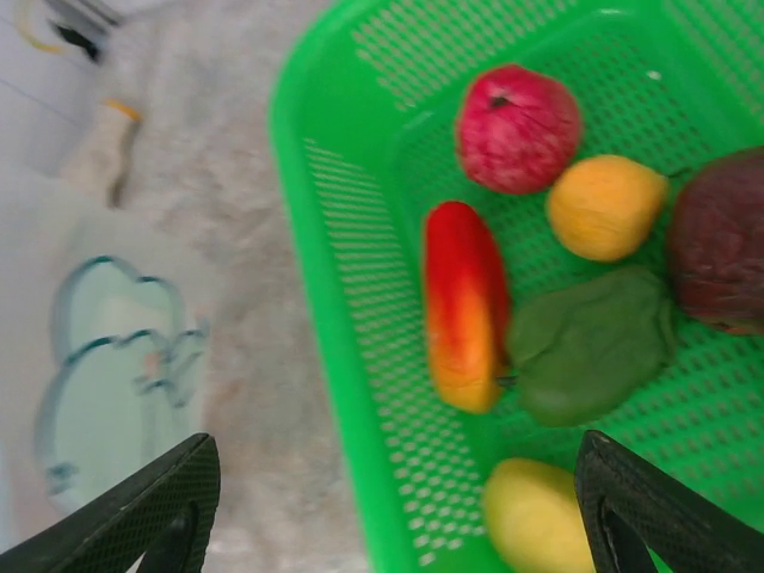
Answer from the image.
Question: Should the robot shift its gripper right or left to make more space between the gripper and the dark maroon toy fruit at (718,223)?
[1] right [2] left
Answer: 2

Question: If the basket at (661,74) had to go to where the red fruit at (521,124) is, what would the move be in the camera's left/right, up/down and forward/back directions?
[1] 9.4 cm left, 4.2 cm down and 3.3 cm back [2] 9.4 cm right, 4.2 cm up and 3.3 cm back [3] 9.4 cm left, 4.2 cm up and 3.3 cm back [4] 9.4 cm right, 4.2 cm down and 3.3 cm back
Answer: 1

Question: Does the basket at (661,74) have to move farther from or closer to the camera to get to the dark maroon toy fruit at (718,223)?
[1] closer [2] farther
Answer: 1

Question: Quick question: up or down in the image to get the gripper away from the dark maroon toy fruit at (718,223)?
[1] down [2] up
Answer: 1

